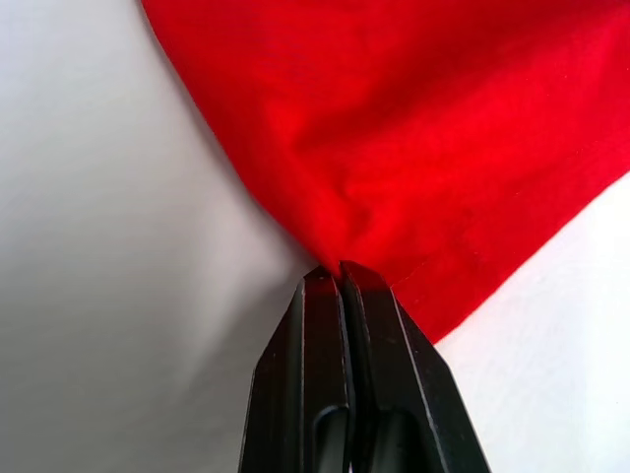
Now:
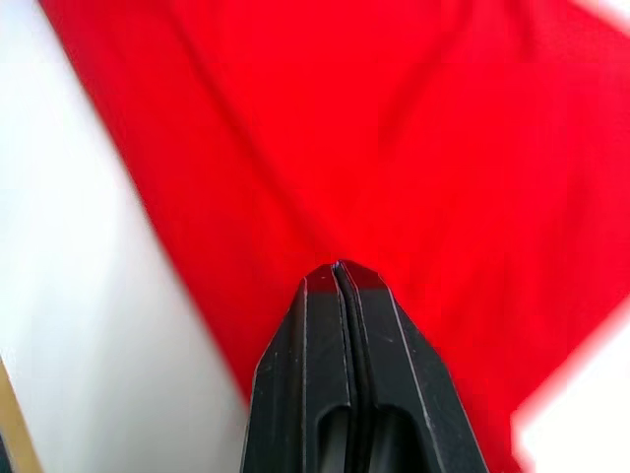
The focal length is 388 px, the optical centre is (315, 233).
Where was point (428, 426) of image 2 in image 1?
on the gripper
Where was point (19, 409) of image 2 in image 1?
out of view
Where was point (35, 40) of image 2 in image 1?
out of view
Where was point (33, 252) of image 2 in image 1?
out of view
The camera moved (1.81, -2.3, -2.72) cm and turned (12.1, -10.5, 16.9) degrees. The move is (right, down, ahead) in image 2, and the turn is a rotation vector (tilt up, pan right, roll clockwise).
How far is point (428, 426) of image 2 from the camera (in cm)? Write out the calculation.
Match in image 1: it moves with the camera, so can't triangulate
Depth by eye ≈ 5.3 cm
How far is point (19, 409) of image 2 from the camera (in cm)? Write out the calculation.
Match in image 1: out of view, so can't triangulate
Depth by eye ≈ 10.1 cm
